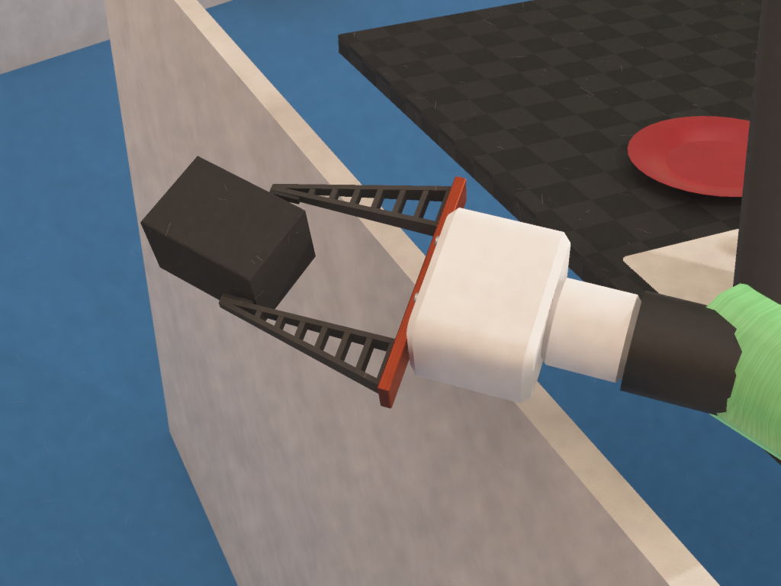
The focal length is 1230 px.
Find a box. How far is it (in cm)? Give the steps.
Location: (229, 236)
Edges: (157, 202), (300, 274)
Apparent size = √((300 − 157)² + (274 − 202)²) = 160 px
True size ≈ 8.3 cm
Depth = focal length × true size ÷ apparent size = 1230 × 8.3 ÷ 160 = 63.8 cm
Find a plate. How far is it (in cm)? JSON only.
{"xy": [694, 153], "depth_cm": 138.2}
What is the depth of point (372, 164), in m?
2.745
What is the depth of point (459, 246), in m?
0.600
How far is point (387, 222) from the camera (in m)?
0.644
